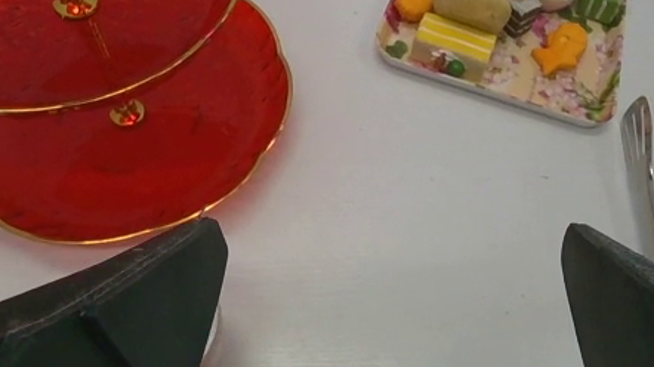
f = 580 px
If the red three-tier stand at (93, 31) were pushed directly toward the centre of the photo, which way would it move in the image, left or right?
=> right
Would cropping away the left half of the photo leave the part of the red three-tier stand at (93, 31) in it?
=> no
